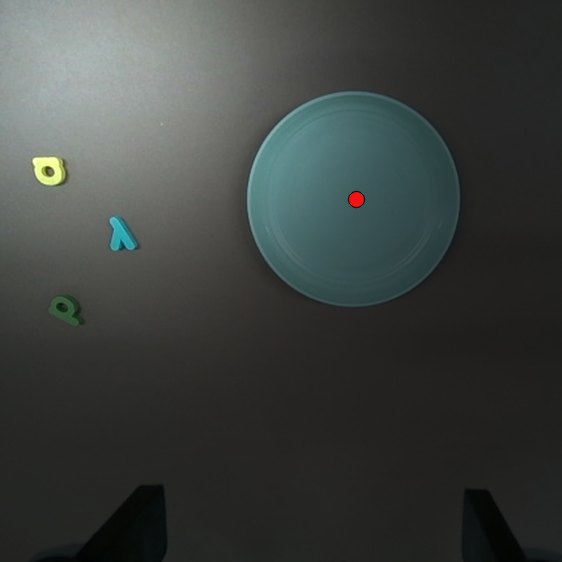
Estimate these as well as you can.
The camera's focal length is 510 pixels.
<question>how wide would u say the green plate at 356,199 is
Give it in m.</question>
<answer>About 0.199 metres</answer>
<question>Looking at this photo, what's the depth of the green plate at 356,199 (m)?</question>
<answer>About 0.490 metres</answer>
